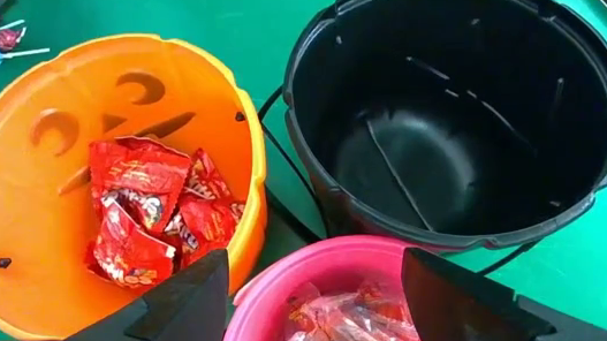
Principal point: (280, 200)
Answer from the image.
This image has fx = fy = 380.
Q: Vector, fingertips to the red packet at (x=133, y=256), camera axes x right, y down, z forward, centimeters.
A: (-11.9, 2.1, 15.4)
